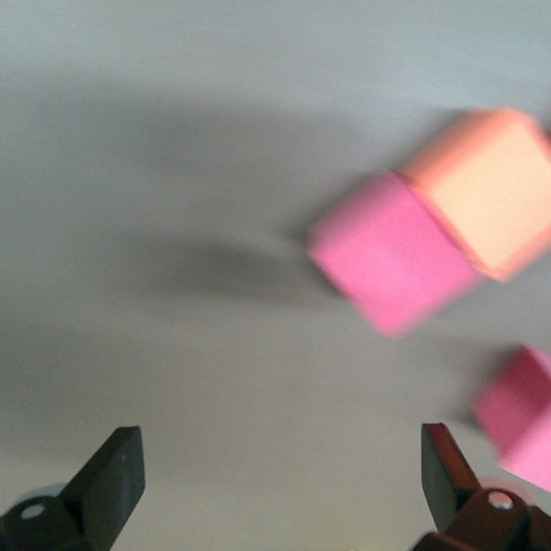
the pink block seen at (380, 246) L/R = right
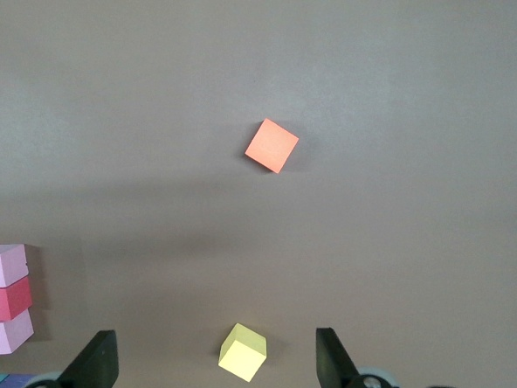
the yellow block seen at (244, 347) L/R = right
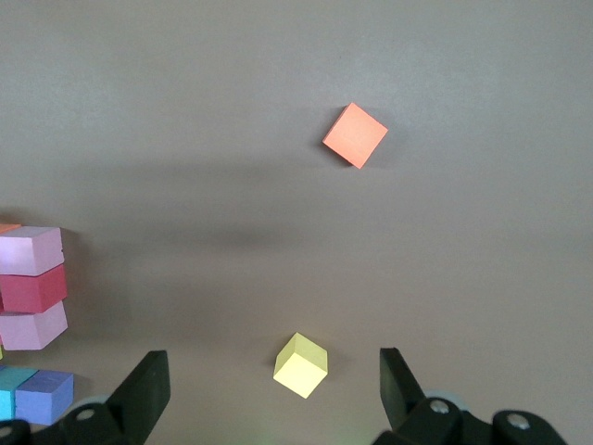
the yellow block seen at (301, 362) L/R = right
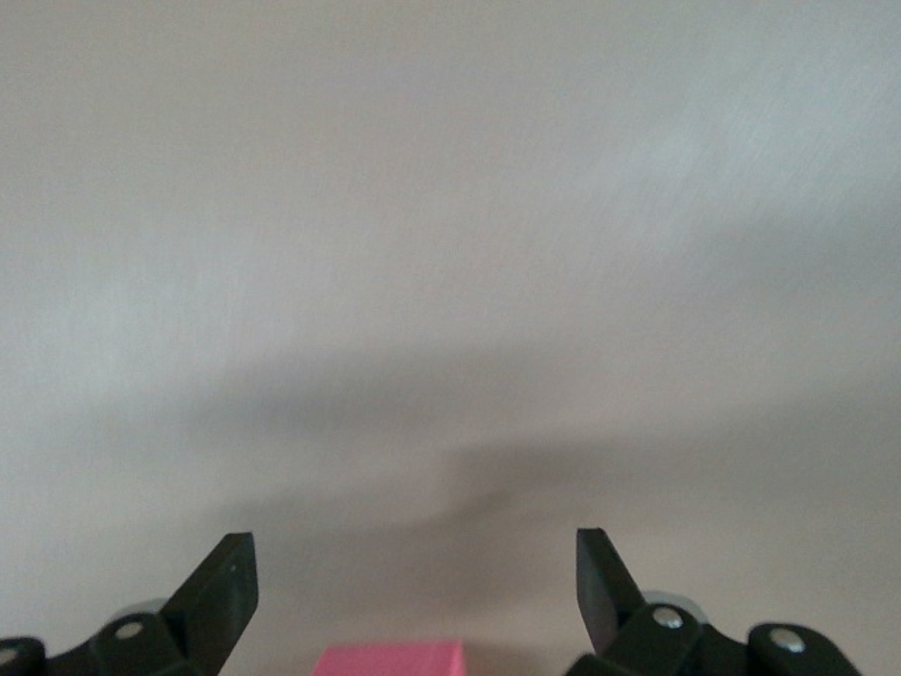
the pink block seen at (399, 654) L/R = left
